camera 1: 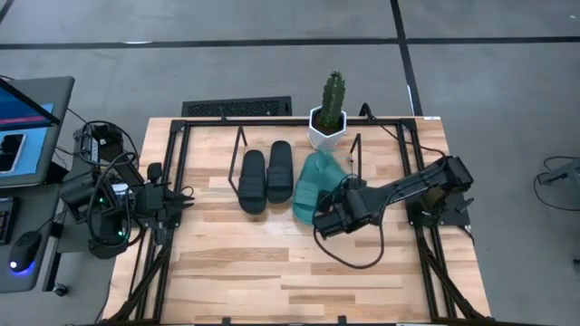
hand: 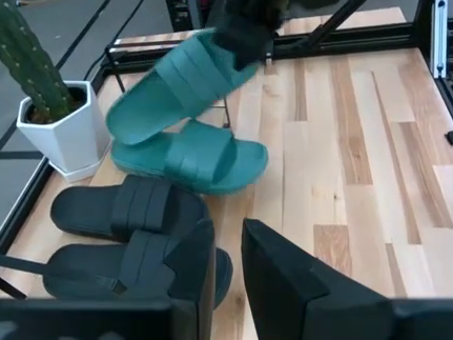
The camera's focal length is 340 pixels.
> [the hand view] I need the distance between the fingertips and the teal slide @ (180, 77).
362 millimeters
